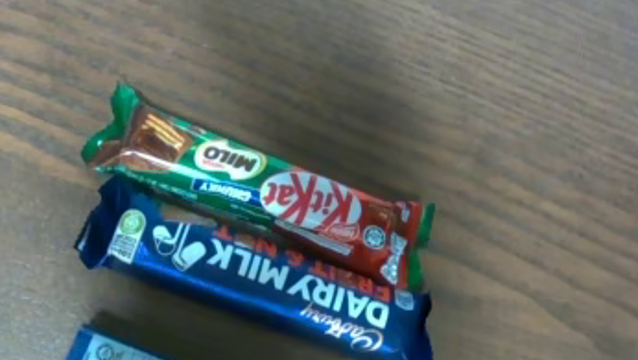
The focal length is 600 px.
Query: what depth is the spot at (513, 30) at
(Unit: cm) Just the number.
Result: 32.2
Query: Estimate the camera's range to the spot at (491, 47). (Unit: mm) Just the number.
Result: 314
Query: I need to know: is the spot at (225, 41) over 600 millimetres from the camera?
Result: no
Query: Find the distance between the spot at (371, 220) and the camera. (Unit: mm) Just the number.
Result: 240
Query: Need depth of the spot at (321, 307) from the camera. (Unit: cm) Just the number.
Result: 22.6
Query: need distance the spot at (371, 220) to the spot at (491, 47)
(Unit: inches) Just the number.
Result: 5.0
